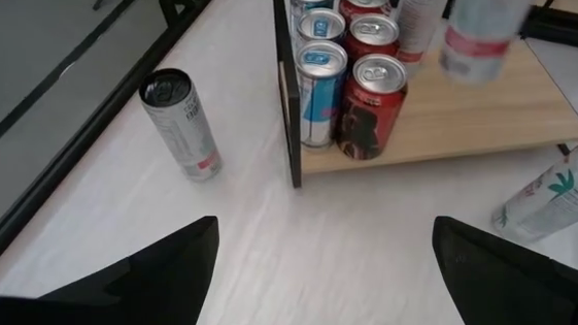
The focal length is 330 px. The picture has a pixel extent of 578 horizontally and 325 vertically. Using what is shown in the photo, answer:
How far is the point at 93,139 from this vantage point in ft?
1.643

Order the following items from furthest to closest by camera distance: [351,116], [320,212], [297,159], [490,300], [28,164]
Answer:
[28,164]
[320,212]
[297,159]
[351,116]
[490,300]

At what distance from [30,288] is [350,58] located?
18.10 inches

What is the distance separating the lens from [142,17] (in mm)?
2003

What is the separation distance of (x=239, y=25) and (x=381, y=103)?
0.411m

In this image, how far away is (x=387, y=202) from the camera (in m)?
0.441

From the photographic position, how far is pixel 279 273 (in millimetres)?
396

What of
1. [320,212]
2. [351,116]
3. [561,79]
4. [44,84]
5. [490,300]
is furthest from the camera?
[44,84]

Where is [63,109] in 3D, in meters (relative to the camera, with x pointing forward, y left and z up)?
(1.642, 1.108, 0.258)

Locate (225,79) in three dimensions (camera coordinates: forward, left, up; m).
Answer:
(0.564, 0.107, 0.138)

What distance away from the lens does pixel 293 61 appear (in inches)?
12.79

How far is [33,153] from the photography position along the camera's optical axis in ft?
4.969

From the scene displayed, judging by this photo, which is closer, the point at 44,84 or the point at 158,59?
the point at 158,59

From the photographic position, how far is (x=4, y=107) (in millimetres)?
1659

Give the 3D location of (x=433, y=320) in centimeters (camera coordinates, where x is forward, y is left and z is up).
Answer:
(36.5, -16.2, -17.7)

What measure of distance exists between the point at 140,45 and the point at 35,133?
69.9cm

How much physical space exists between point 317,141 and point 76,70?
6.093 feet

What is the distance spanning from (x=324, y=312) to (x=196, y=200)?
0.216 m

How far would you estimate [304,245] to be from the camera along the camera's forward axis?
41.4 cm

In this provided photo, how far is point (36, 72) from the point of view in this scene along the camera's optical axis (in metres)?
1.783

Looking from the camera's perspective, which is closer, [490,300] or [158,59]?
[490,300]

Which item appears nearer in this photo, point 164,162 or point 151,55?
point 164,162

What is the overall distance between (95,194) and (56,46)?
1896mm
